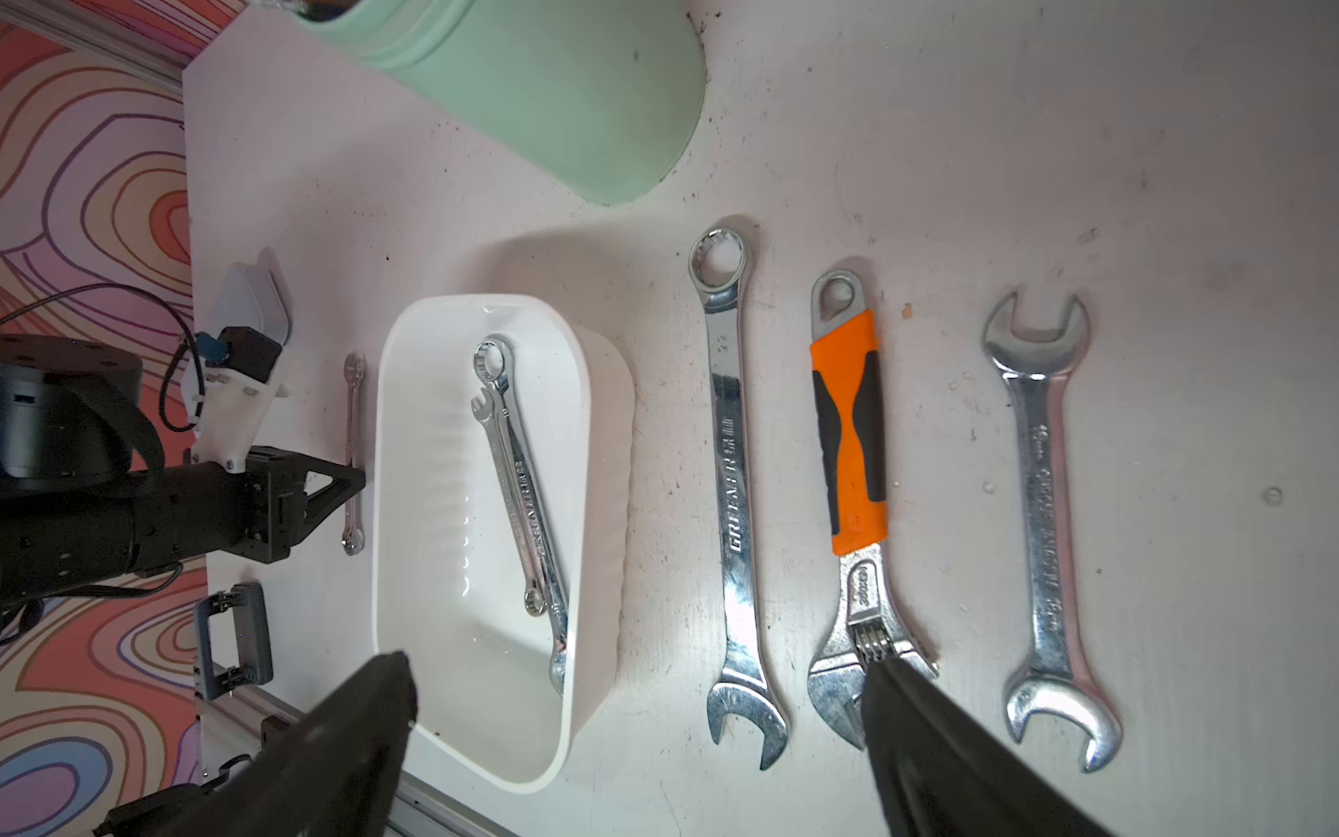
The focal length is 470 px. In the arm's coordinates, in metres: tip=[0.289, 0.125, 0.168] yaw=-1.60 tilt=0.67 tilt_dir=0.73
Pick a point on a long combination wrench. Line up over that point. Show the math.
Long combination wrench: at (735, 493)
Spot straight below the gripper: (807, 529)
Offset right in the picture ≈ -0.035 m
Offset up in the picture ≈ 0.015 m
Picture right, in the arm's axes = (cos(yaw), sin(yaw)) = (cos(-1.60), sin(-1.60)) = (-0.029, -1.000)
Picture up, in the arm's axes = (-sin(yaw), cos(yaw)) = (1.000, -0.029)
Move = offset right * picture right + offset up * picture up = -0.035 * (-0.029, -1.000) + 0.015 * (1.000, -0.029) = (0.016, 0.035) m
Goal = tip + move = (0.289, 0.125) + (0.016, 0.035) = (0.305, 0.160) m
Length of the move = sqrt(0.016^2 + 0.035^2) = 0.038 m
Lined up before moving (within 0.02 m)? 0.038 >= 0.02, so no
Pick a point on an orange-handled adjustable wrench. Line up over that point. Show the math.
Orange-handled adjustable wrench: at (850, 448)
Spot straight below the gripper: (807, 529)
Offset right in the picture ≈ 0.021 m
Offset up in the picture ≈ 0.039 m
Picture right, in the arm's axes = (cos(yaw), sin(yaw)) = (cos(-1.60), sin(-1.60)) = (-0.029, -1.000)
Picture up, in the arm's axes = (-sin(yaw), cos(yaw)) = (1.000, -0.029)
Move = offset right * picture right + offset up * picture up = 0.021 * (-0.029, -1.000) + 0.039 * (1.000, -0.029) = (0.038, -0.022) m
Goal = tip + move = (0.289, 0.125) + (0.038, -0.022) = (0.327, 0.103) m
Length of the move = sqrt(0.038^2 + (-0.022)^2) = 0.044 m
Lined up before moving (within 0.02 m)? 0.044 >= 0.02, so no
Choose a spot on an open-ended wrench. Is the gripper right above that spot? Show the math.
Open-ended wrench: at (1047, 522)
Spot straight below the gripper: (807, 529)
Offset right in the picture ≈ 0.094 m
Offset up in the picture ≈ 0.014 m
Picture right, in the arm's axes = (cos(yaw), sin(yaw)) = (cos(-1.60), sin(-1.60)) = (-0.029, -1.000)
Picture up, in the arm's axes = (-sin(yaw), cos(yaw)) = (1.000, -0.029)
Move = offset right * picture right + offset up * picture up = 0.094 * (-0.029, -1.000) + 0.014 * (1.000, -0.029) = (0.011, -0.094) m
Goal = tip + move = (0.289, 0.125) + (0.011, -0.094) = (0.300, 0.031) m
Length of the move = sqrt(0.011^2 + (-0.094)^2) = 0.095 m
Lined up (within 0.02 m)? 0.095 >= 0.02, so no
